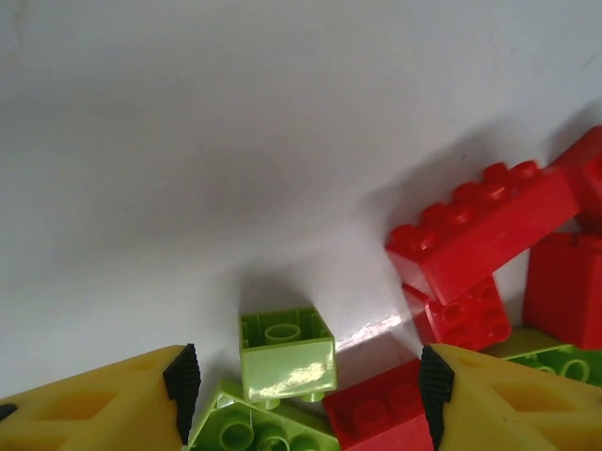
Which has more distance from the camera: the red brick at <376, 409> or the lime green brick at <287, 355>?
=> the red brick
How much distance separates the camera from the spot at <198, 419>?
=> 143 millimeters
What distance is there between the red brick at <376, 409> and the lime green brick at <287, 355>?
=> 51 millimeters
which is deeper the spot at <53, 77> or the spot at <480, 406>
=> the spot at <53, 77>
